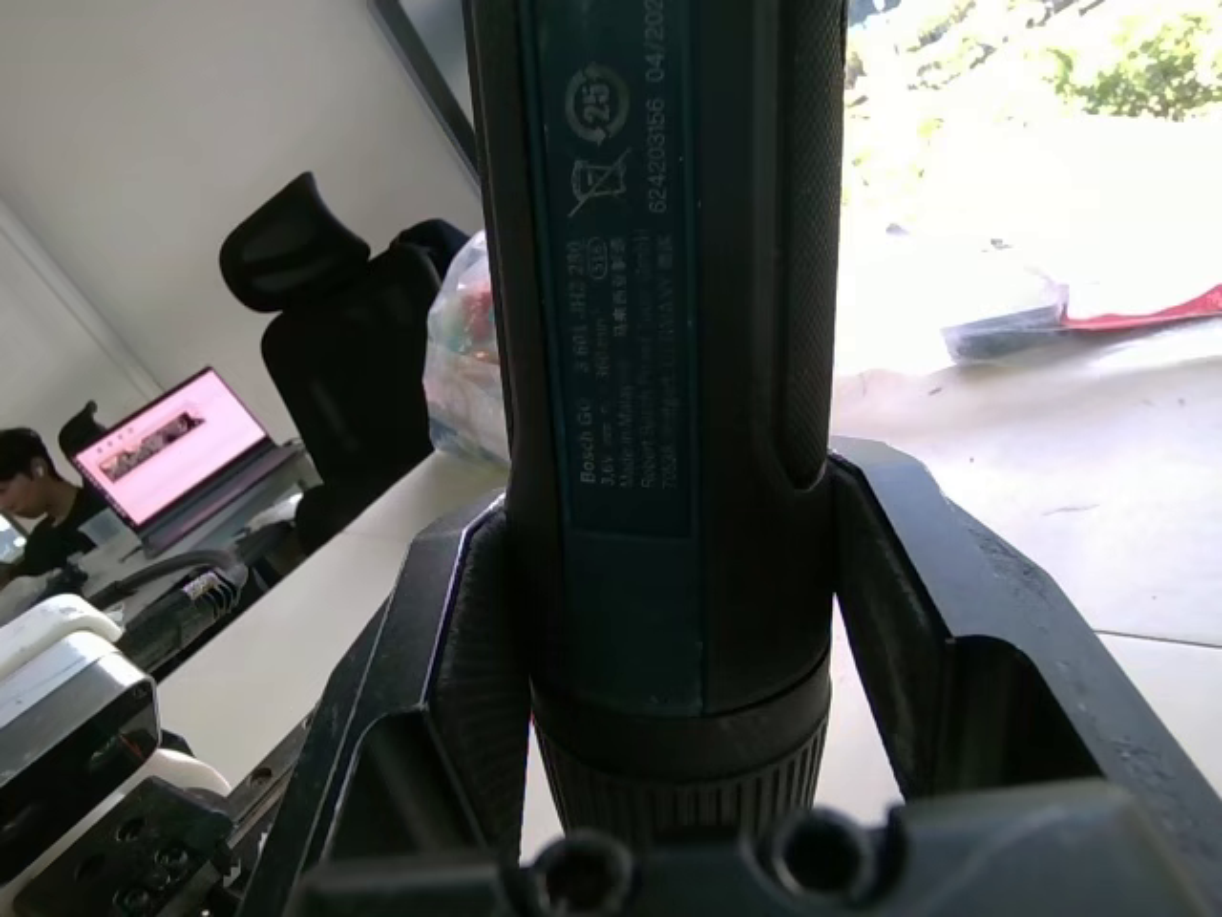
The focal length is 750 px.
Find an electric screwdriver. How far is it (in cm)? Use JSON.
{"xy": [659, 167], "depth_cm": 6.2}
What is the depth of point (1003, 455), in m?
0.333
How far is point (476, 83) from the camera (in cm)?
6.8
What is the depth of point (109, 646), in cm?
14.0
